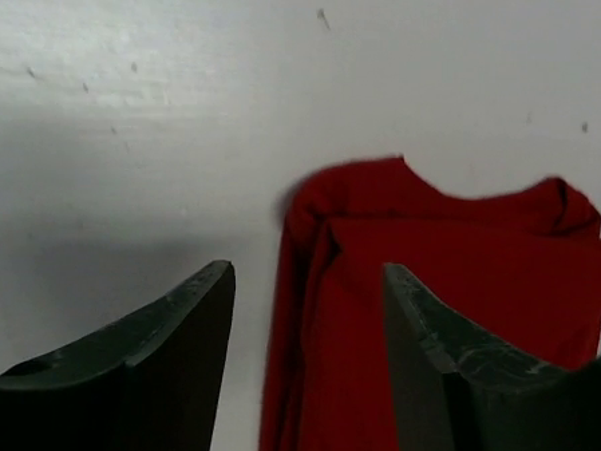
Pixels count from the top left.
### Estimate the camera's range to pixel [99, 42]. (Unit: mm) Roughly is fine.
204 mm

### How far away does the table seen at [82, 39] sit from the point where this was shot in mm? Roughly is fine.
201 mm

### Estimate how far from the lens pixel [337, 126] is. (Unit: mm) Roughly is fine.
257 mm

### What's the depth to pixel [2, 349] in mm? Roughly is fine.
211 mm

### Check which of pixel [502, 289] and pixel [287, 47] is farther from the camera.
pixel [502, 289]

### Please tell me the depth of pixel [530, 179] as seen from the camera. (Unit: mm) Roughly is fine.
324 mm

### Looking at this photo, what's the depth of pixel [525, 6] in mm? Roughly is fine.
295 mm

### Roughly how far is pixel [525, 6] from the table seen at [82, 39] in the actual scene in mm? Roughly is fine.
240 mm

